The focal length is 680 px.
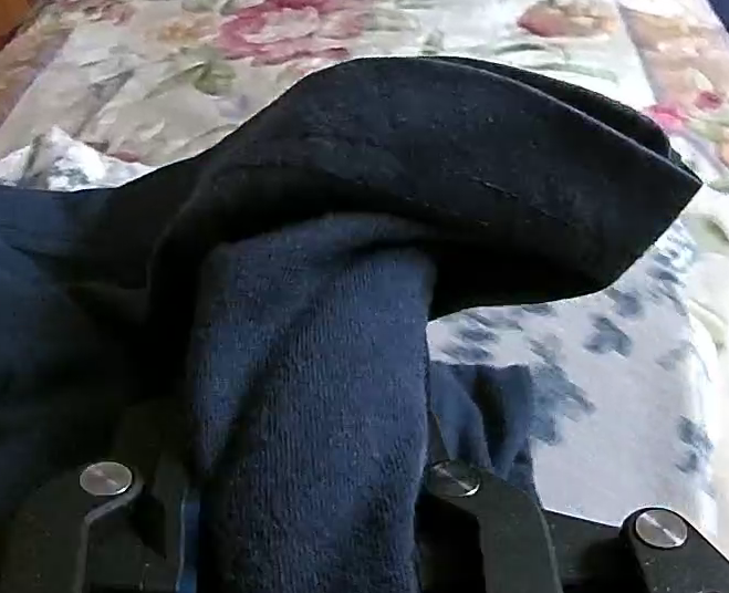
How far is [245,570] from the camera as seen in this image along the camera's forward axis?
0.079 m

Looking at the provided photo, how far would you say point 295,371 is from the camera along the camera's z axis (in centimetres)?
9.2

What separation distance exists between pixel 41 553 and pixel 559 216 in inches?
3.40

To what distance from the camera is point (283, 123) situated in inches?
4.24

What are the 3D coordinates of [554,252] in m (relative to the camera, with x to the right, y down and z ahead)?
(0.030, -0.006, 0.111)

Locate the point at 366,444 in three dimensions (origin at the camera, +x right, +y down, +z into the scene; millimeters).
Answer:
(1, 18, 88)

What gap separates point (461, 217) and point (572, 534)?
0.049 metres

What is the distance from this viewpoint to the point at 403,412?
3.63 inches

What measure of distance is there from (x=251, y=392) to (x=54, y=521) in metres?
0.031

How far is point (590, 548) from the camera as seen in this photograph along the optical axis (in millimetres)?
81

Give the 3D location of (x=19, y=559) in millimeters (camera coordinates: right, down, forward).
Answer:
(-36, 30, 68)

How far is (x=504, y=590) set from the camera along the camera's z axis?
70mm

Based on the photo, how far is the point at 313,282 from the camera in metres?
0.101

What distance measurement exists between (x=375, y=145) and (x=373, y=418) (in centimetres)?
4.1

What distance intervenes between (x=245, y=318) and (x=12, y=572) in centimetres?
4.6

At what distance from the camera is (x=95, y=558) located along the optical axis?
7.4 centimetres

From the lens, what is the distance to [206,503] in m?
0.085

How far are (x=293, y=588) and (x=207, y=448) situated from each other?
0.021 m
